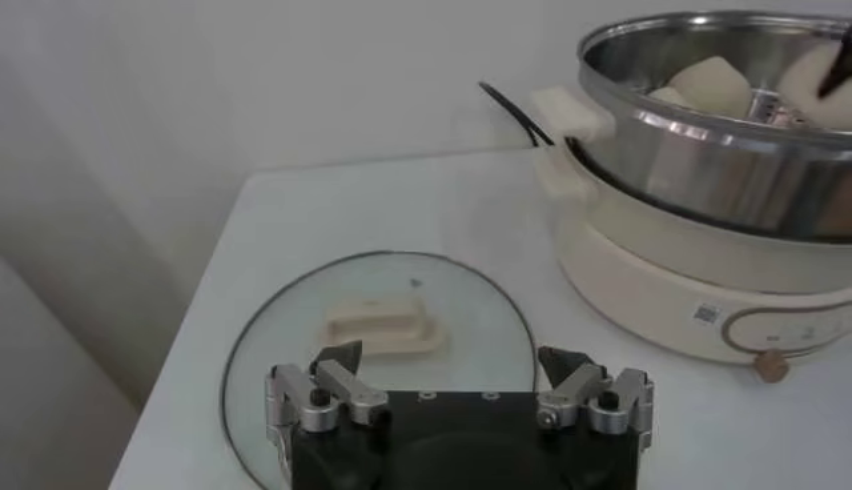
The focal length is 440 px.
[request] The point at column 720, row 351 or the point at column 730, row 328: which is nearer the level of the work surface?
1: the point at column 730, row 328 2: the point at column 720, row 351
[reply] 2
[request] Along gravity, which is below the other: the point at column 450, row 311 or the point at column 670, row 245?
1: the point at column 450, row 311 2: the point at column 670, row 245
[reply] 1
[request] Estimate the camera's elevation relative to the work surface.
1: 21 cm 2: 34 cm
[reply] 2
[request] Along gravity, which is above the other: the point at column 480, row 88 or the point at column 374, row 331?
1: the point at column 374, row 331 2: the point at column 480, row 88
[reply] 2
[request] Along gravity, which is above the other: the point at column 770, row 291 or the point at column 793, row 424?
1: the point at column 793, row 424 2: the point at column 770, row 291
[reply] 2
